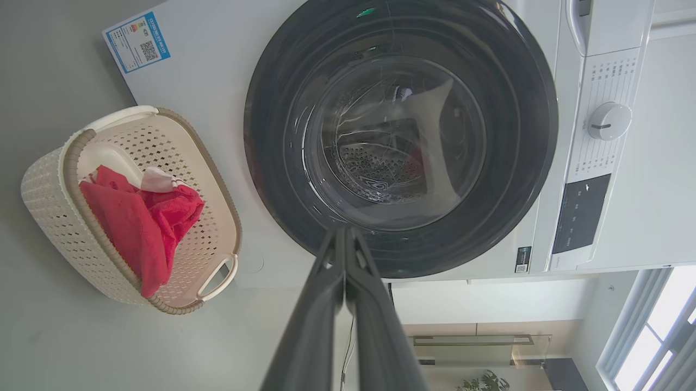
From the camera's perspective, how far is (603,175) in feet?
1.20

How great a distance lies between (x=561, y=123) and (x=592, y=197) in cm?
13.1

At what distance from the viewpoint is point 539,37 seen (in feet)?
0.98

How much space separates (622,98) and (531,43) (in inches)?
5.84

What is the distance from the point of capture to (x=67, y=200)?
0.23m

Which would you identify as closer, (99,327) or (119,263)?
(119,263)

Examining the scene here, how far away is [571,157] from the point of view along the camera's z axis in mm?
359

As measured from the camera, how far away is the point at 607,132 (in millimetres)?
332

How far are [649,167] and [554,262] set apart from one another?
19.0cm

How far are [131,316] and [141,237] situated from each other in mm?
264

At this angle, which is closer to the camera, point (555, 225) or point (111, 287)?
point (111, 287)

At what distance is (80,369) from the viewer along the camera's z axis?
35.0cm

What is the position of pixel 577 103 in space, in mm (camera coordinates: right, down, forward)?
(292, -111, 330)

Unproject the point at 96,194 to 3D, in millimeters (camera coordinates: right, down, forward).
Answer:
(-275, 4, 285)

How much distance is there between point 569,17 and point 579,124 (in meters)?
0.13

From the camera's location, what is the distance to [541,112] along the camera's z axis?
1.050ft

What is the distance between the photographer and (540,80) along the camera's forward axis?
30.5 cm

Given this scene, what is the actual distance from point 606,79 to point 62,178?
58.9cm

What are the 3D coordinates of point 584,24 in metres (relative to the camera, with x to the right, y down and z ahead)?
(0.268, -0.189, 0.287)

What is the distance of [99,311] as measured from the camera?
0.39m
